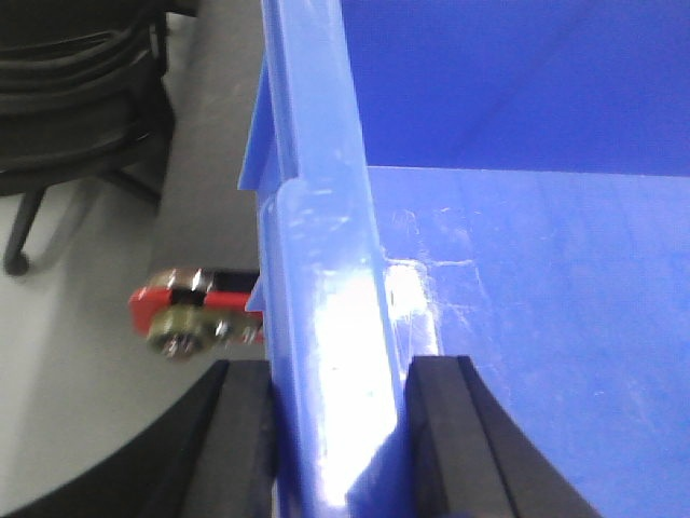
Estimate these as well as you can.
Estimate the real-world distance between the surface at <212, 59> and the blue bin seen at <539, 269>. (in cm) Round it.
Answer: Straight line: 51 cm.
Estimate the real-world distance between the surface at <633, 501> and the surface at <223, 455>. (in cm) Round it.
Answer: Straight line: 29 cm.
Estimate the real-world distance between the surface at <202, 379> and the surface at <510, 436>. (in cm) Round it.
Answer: Straight line: 5 cm.
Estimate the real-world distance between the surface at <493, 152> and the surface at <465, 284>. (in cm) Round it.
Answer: Straight line: 8 cm.
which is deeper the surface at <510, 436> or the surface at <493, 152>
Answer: The surface at <493, 152>, I'd say.
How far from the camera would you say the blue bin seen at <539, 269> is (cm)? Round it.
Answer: Roughly 32 cm from the viewpoint.
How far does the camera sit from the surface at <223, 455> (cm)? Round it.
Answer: Close to 7 cm.
